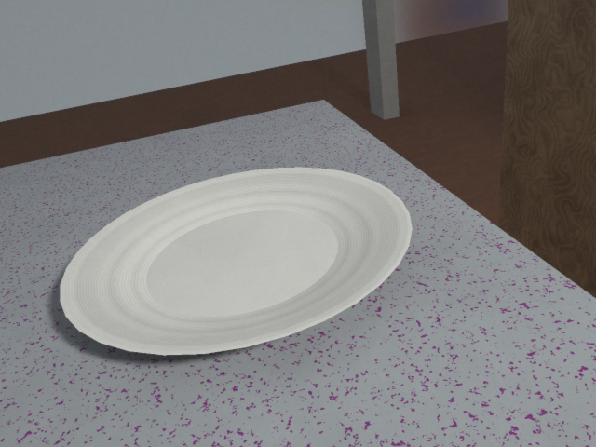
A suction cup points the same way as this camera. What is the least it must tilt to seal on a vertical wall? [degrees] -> 28 degrees
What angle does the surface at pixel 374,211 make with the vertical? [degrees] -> 68 degrees
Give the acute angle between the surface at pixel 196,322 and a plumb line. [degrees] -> 73 degrees
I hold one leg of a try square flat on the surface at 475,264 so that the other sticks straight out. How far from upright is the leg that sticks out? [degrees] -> 0 degrees
